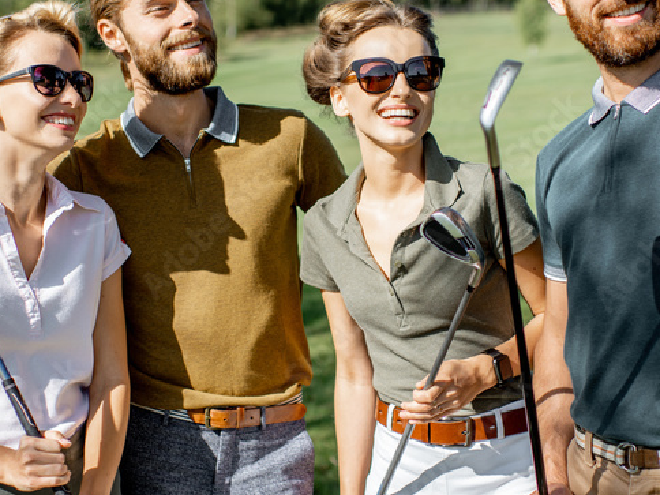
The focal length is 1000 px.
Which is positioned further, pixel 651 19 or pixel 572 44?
pixel 572 44

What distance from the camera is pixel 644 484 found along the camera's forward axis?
2505mm

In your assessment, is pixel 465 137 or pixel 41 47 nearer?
pixel 41 47

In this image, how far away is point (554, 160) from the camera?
2.71 metres

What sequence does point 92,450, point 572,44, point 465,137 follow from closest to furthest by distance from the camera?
1. point 92,450
2. point 465,137
3. point 572,44

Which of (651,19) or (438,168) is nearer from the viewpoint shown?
(651,19)

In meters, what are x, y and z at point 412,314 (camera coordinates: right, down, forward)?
(0.25, 0.20, 3.00)

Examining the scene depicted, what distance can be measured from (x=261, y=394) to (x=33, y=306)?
84cm

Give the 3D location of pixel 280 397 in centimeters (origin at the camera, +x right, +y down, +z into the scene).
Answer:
(-16, 50, 334)

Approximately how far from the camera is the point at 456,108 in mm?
29271

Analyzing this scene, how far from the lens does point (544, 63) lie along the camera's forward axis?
4034 centimetres

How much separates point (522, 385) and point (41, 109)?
1.58m

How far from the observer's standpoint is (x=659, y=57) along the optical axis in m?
2.51

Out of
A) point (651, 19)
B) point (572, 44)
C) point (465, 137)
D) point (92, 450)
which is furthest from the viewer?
point (572, 44)

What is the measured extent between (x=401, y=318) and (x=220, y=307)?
2.07 feet

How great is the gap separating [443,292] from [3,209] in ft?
4.27

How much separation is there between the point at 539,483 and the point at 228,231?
131 centimetres

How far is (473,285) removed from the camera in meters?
2.64

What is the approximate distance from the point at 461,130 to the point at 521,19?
831 inches

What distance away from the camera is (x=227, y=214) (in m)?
3.32

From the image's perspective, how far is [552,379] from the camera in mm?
2880

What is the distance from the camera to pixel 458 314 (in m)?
2.57

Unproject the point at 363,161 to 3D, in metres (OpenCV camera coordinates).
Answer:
(0.11, -0.28, 3.23)
